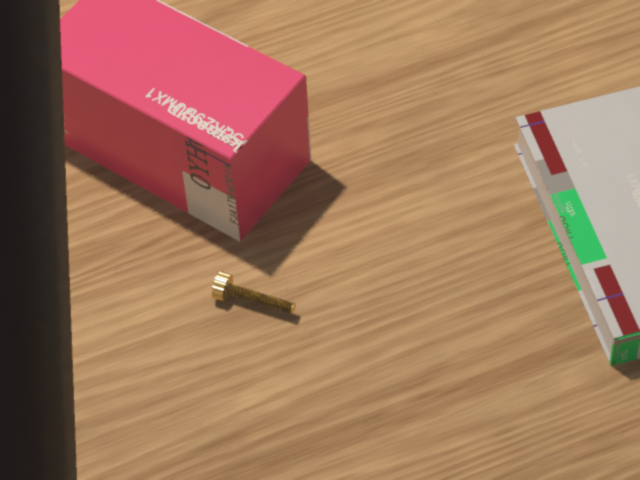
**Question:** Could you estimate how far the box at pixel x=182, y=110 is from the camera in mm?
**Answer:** 1017

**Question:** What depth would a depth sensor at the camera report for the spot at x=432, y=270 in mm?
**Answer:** 1041

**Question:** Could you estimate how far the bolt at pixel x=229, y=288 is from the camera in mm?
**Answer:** 1027

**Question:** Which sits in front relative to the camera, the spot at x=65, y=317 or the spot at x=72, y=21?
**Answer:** spot at x=65, y=317

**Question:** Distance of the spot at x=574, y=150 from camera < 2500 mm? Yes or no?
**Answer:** yes

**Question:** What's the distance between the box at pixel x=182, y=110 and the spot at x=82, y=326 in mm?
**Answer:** 122

